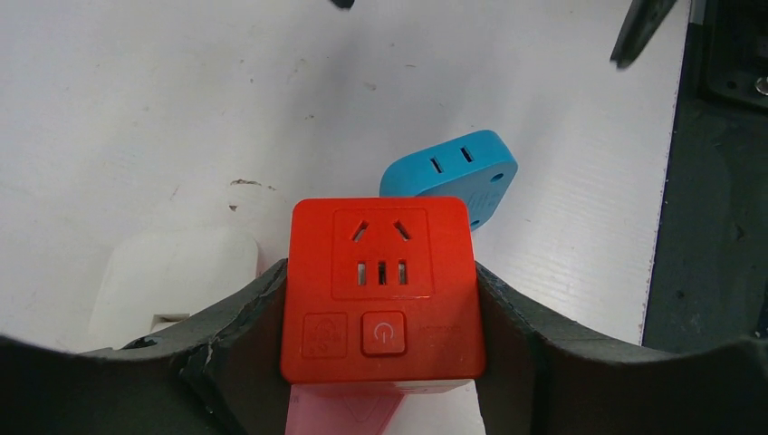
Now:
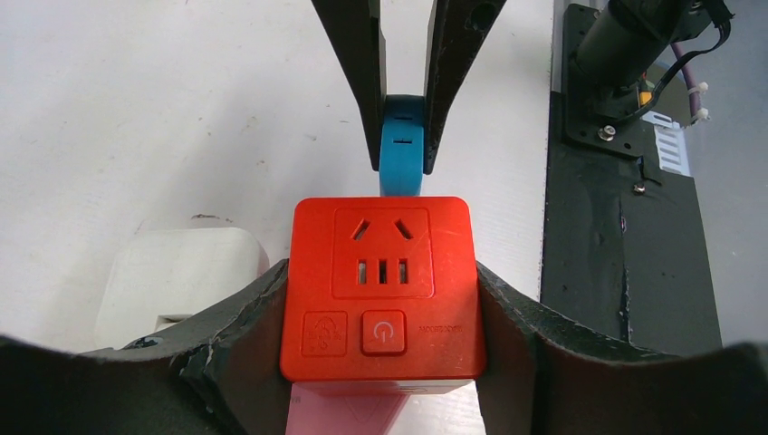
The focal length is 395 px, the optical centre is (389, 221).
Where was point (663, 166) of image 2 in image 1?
out of view
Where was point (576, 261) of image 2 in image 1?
[701, 261]
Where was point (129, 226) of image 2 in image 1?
[164, 191]
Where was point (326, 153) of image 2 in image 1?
[387, 107]
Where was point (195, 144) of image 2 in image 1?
[235, 93]
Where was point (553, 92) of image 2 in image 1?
[693, 25]
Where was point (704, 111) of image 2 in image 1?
out of view
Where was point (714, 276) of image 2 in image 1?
out of view
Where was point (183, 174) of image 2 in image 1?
[222, 130]
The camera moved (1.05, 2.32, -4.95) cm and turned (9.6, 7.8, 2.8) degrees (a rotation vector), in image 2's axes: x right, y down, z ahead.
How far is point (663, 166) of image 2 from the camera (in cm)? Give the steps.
In image 1: out of view, so can't triangulate
Estimated depth ≈ 33.6 cm
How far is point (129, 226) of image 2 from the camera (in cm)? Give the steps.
In image 1: (164, 191)
Lens distortion: small
With the camera's turn undone = (164, 191) rotated by (-9.6, -7.8, -2.8) degrees = (85, 271)
Shift in y = 271 - 226 = 45 px
Pixels from centre = 271 - 221 = 50 px
Depth = (focal length * move down - pixels from centre * move ahead) / shift = (395 * 2.32 - 50 * (-4.95)) / 45 = (916.4 - (-247.5)) / 45 = 1163.9 / 45 = 25.9 cm
